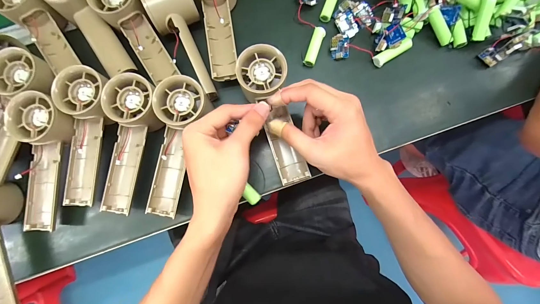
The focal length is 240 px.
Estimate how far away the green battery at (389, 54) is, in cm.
31.4
